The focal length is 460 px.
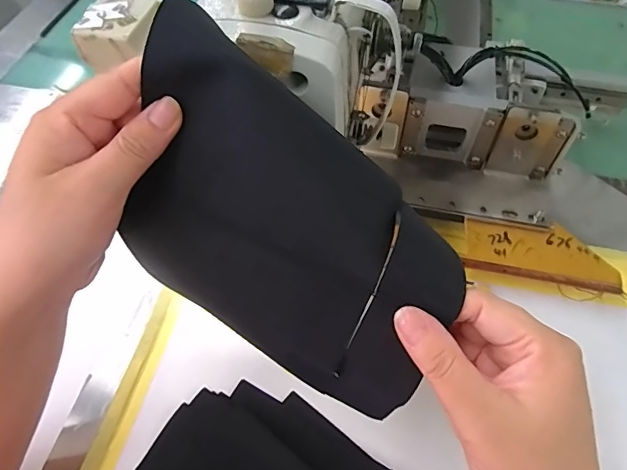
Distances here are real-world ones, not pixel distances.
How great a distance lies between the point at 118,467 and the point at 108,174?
0.867 ft

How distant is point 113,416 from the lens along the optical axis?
38.6cm

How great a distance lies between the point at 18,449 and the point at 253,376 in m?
0.17

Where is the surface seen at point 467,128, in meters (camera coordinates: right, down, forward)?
(0.150, -0.104, 0.438)

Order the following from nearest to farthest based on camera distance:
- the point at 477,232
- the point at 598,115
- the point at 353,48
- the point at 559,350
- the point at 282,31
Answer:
1. the point at 559,350
2. the point at 282,31
3. the point at 353,48
4. the point at 477,232
5. the point at 598,115

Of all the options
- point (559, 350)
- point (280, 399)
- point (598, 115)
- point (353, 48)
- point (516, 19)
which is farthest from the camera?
point (516, 19)

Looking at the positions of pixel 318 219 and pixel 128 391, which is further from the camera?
pixel 128 391

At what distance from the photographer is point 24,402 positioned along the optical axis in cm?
27.2

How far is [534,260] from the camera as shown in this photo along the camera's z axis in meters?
0.43

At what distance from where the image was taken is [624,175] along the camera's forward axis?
0.52 metres

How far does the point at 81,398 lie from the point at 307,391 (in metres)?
0.18

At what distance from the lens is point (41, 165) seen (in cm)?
19.5

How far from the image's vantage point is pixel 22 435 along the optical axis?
0.29 m

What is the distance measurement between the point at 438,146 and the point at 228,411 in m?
0.32

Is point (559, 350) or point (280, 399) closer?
point (559, 350)

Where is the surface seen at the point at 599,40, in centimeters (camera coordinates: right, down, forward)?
(41.9, -28.6, 64.4)

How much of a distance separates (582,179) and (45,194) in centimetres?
53.8

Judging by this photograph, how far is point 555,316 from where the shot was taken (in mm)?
415

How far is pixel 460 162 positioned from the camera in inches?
18.91

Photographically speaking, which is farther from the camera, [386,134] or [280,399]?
[280,399]

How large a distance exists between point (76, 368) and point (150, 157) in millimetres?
263

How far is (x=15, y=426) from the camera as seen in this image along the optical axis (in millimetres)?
279

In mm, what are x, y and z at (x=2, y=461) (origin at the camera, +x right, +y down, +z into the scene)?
(-183, 133, 292)
